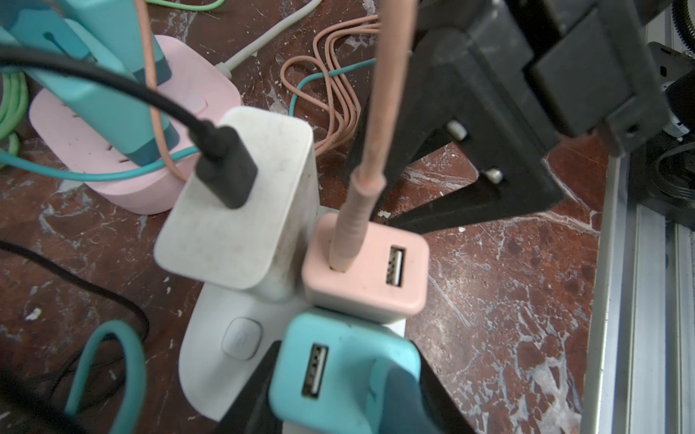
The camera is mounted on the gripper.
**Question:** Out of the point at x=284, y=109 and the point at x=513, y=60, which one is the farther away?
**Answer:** the point at x=284, y=109

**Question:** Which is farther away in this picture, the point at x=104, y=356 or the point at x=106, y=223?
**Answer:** the point at x=106, y=223

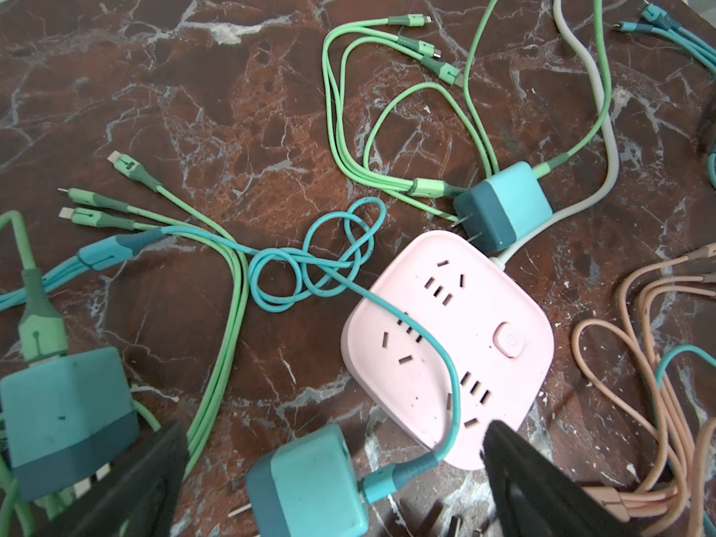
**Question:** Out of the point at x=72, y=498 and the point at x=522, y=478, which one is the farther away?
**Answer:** the point at x=72, y=498

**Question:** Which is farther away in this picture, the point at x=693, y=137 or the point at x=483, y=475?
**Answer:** the point at x=693, y=137

